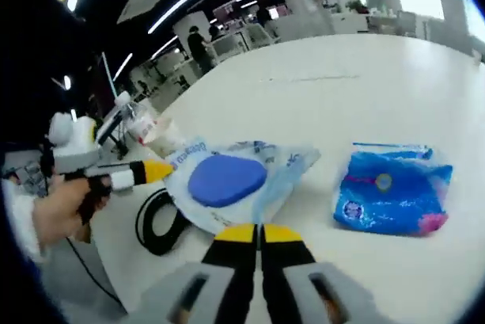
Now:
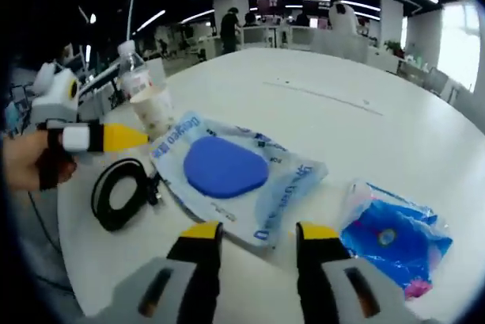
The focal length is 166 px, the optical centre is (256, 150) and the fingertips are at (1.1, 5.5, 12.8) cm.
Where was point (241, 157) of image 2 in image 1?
[239, 166]
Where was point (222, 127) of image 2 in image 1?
[224, 146]
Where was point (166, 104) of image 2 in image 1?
[178, 135]
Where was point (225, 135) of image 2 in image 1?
[226, 152]
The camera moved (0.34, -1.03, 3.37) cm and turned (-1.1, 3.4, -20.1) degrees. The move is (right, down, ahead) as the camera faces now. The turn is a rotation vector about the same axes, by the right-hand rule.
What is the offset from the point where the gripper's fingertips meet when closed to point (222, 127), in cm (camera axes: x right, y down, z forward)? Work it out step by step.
In image 1: (224, 146)
Lens distortion: small
Without the rotation = (224, 146) rotated by (1.1, -3.4, 20.1) degrees = (218, 130)
Disparity in x = 218 - 222 = -4 px, too small to triangulate
Depth ≈ 23.8 cm
Right of the camera ≈ -5.0 cm
Down from the camera ≈ -3.4 cm
From the fingertips = (right, down, depth) - fingertips = (-5.0, -3.4, 23.8) - (1.1, 5.5, 12.8) = (-6.1, -8.9, 11.0) cm
Between the fingers? no
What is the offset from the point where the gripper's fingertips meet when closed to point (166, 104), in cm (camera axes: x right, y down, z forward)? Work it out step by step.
In image 1: (178, 135)
Lens distortion: too large to triangulate
Depth ≈ 21.4 cm
Right of the camera ≈ -13.4 cm
Down from the camera ≈ -6.8 cm
From the fingertips = (right, down, depth) - fingertips = (-13.4, -6.8, 21.4) - (1.1, 5.5, 12.8) = (-14.5, -12.3, 8.6) cm
Between the fingers? no
